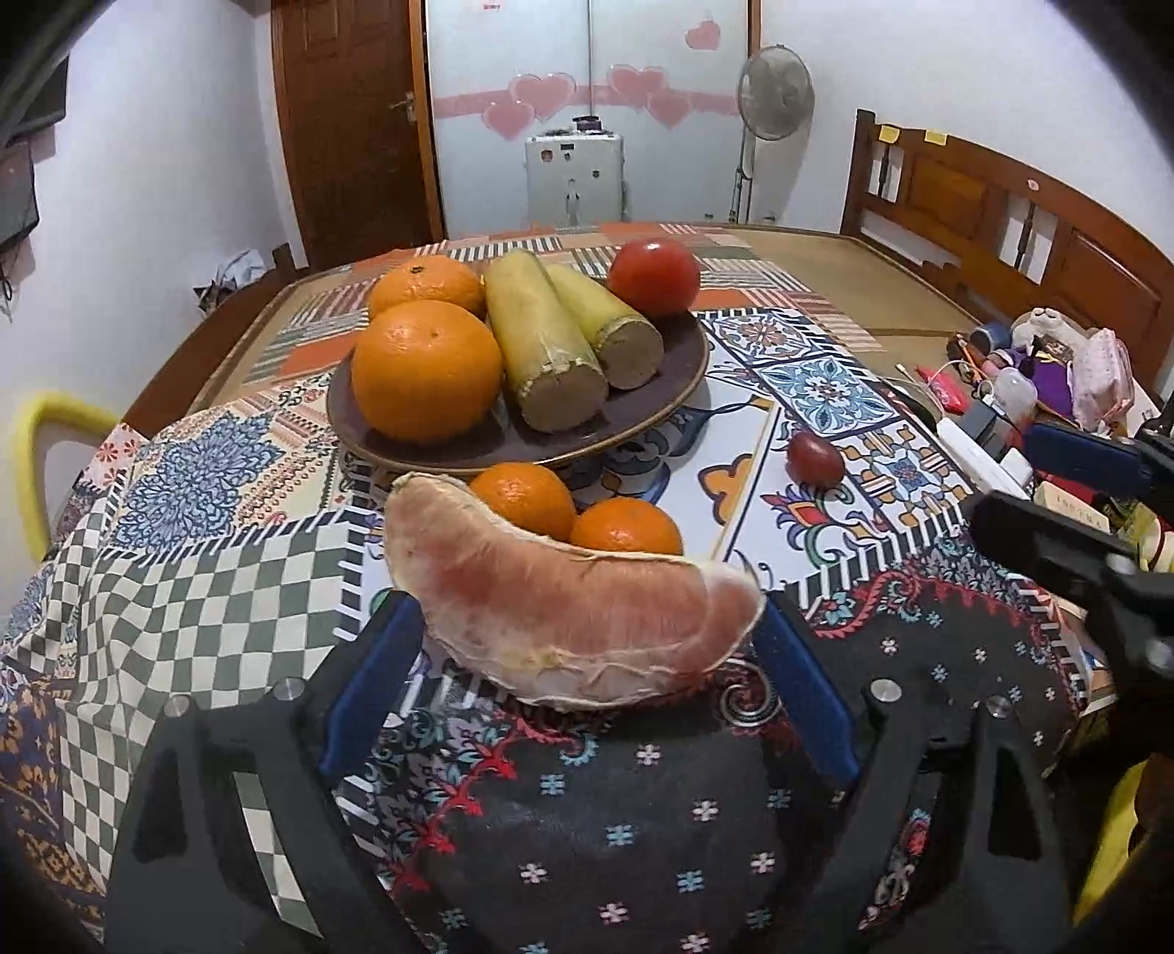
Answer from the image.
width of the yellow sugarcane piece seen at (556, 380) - 3.3 centimeters
